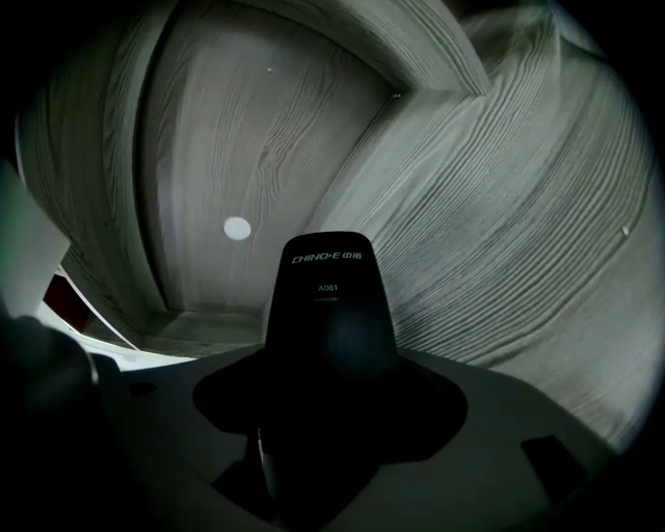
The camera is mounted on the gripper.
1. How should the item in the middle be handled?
Grip it firmly but gently by its sides so it doesn't slip or get scratched.
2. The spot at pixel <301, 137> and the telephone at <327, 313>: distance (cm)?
20.7 cm.
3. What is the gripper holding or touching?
A black object with a rounded top
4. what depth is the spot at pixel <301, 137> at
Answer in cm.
16.4 cm.
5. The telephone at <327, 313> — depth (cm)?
8.9 cm.
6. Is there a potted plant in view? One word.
No
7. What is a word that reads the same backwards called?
A palindrome
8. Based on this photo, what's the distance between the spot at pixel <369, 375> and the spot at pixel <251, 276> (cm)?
32.3 cm.
